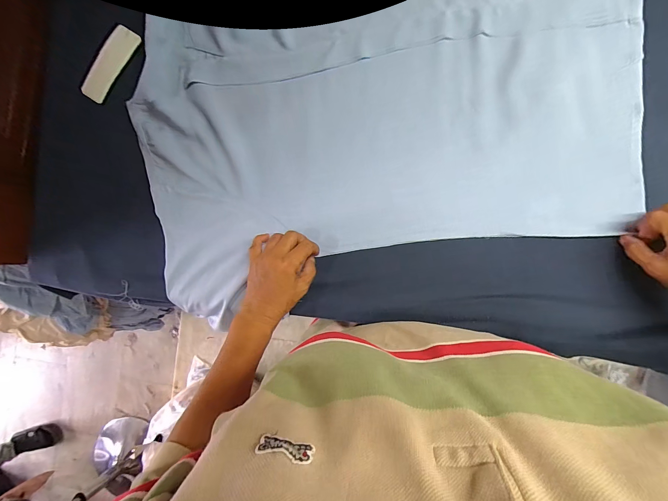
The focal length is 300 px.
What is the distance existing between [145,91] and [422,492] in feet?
1.818

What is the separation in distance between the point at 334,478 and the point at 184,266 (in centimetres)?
36.5

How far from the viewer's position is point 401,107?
1.317 feet

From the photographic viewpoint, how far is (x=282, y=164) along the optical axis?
0.419 meters

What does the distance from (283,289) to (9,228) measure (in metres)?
0.612

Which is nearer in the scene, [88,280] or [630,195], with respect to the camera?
[630,195]

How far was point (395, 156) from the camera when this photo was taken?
15.89 inches

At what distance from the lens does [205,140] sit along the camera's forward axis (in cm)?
43.7

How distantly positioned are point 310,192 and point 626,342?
0.435 metres

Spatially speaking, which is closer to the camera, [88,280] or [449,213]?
[449,213]

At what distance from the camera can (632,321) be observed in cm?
35.3

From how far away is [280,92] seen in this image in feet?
1.380

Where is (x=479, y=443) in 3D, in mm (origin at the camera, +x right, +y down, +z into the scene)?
(78, 103, 158)

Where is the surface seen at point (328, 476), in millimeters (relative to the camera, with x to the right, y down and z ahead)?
(-3, 114, 149)

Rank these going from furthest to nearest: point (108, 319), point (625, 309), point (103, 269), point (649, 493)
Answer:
point (108, 319), point (103, 269), point (625, 309), point (649, 493)

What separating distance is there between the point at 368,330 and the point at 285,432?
0.628 ft

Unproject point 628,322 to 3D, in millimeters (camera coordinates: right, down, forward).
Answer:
(352, 86, 355)

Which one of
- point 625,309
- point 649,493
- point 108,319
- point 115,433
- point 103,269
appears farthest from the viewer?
point 115,433

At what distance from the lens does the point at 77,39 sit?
1.512 ft

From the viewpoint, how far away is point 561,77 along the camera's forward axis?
0.368 meters

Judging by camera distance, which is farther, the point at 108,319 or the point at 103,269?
the point at 108,319

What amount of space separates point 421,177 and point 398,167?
0.034 m

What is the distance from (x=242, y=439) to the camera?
17.1cm
